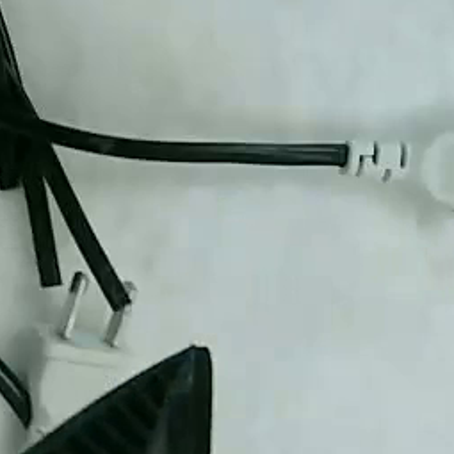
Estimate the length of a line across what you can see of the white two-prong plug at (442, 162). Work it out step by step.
Actual size ≈ 1.9 cm
Edge pixels: (439, 134), (449, 206)
Size in the image = sqrt((449 - 439)^2 + (206 - 134)^2) = 73 px
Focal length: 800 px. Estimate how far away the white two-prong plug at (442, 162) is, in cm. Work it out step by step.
Depth = focal length * actual size / size in the image = 800 * 1.9 / 73 = 20.8 cm
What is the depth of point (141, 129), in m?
0.189
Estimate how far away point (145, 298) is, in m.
0.193
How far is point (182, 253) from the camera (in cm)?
19.4
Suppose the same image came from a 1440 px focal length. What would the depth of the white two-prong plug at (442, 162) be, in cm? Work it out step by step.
Depth = focal length * actual size / size in the image = 1440 * 1.9 / 73 = 37.5 cm
